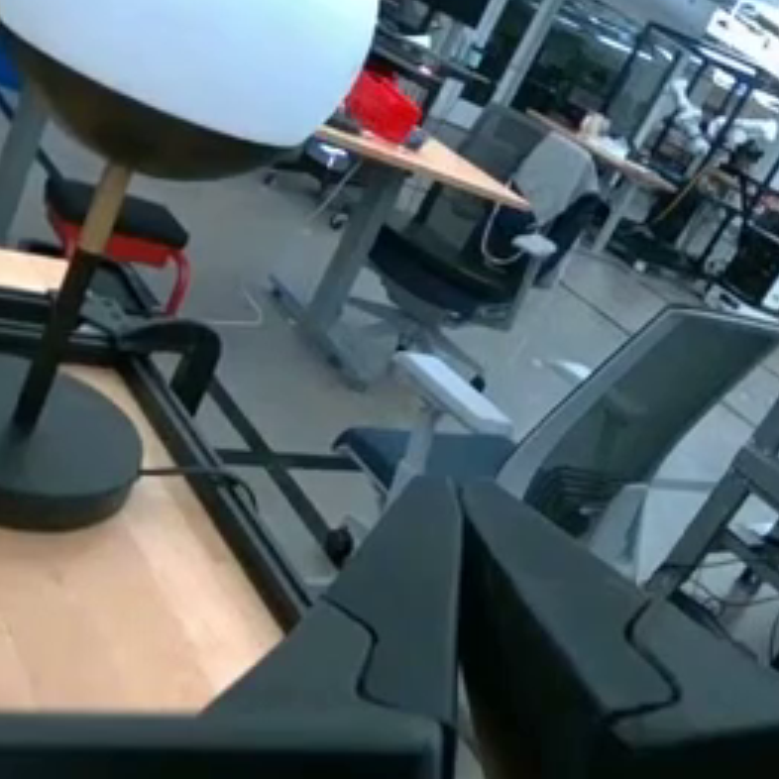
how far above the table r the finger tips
approximately 31.5 cm
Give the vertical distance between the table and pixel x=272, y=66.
approximately 29.0 cm
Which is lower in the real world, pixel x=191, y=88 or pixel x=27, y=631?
pixel x=27, y=631
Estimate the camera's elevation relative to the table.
approximately 36.7 cm
